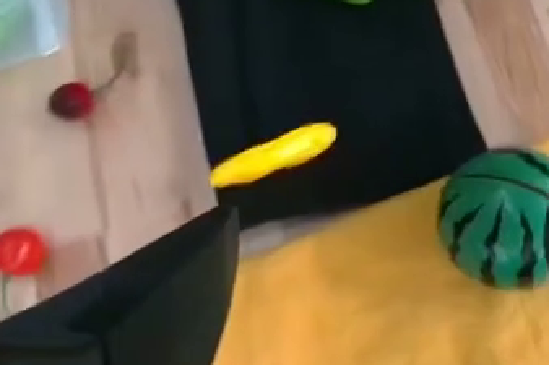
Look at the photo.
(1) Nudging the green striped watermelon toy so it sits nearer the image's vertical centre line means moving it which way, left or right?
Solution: left
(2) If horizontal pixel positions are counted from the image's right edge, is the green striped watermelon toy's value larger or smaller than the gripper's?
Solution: smaller
